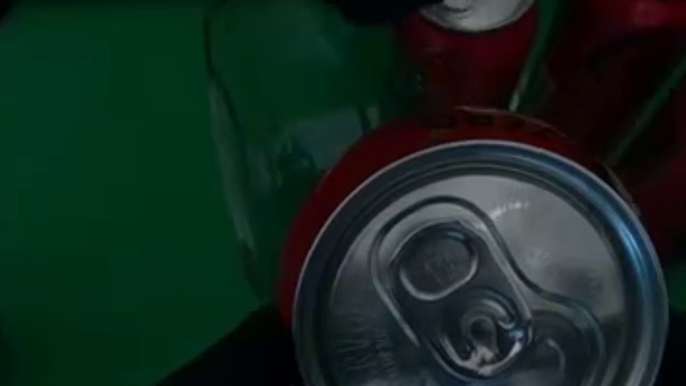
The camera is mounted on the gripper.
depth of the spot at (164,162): 35.9 centimeters
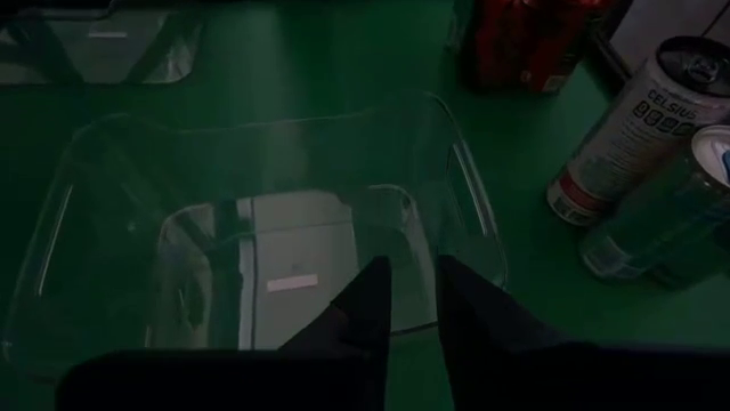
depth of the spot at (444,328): 8.7 centimeters
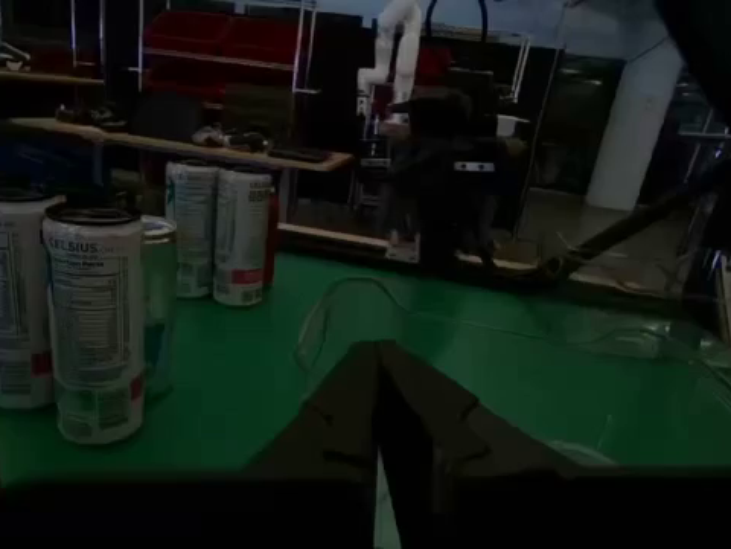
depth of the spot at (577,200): 490.4 centimeters
